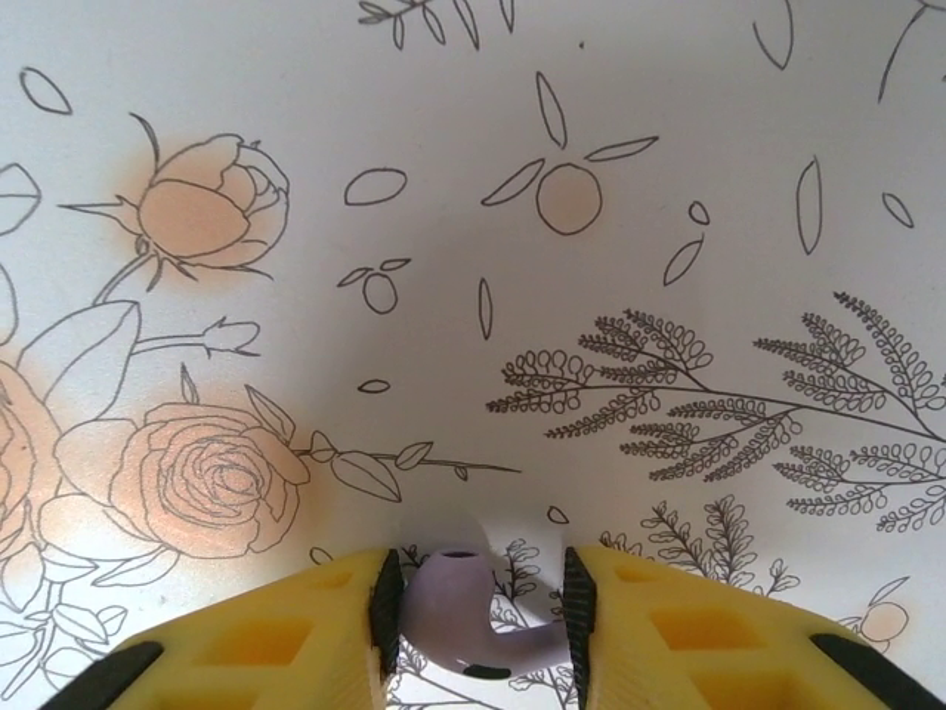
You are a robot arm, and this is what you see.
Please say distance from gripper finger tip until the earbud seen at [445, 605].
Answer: Approx. 0.008 m.
